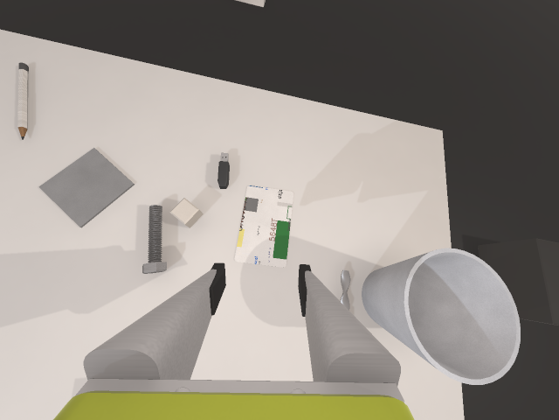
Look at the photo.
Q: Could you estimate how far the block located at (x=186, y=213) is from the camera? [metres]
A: about 0.206 m
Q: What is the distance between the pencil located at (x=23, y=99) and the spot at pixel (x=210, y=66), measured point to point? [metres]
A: about 1.384 m
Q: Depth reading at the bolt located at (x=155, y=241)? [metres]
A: about 0.201 m
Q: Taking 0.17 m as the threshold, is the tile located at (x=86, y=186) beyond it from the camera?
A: yep
